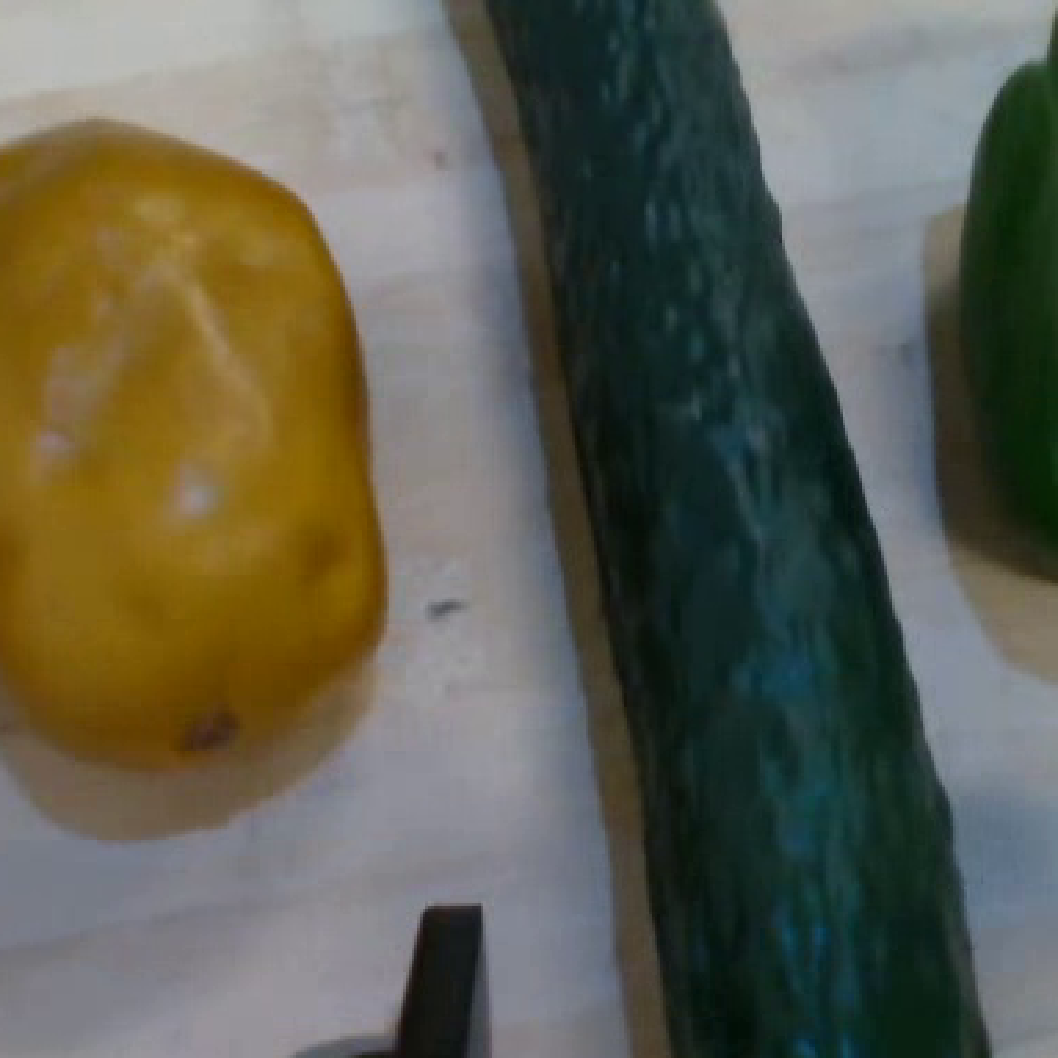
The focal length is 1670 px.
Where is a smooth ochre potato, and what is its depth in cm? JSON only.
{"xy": [136, 443], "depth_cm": 20.0}
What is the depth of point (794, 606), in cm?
20.7
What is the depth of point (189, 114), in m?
0.281
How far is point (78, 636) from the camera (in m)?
0.197
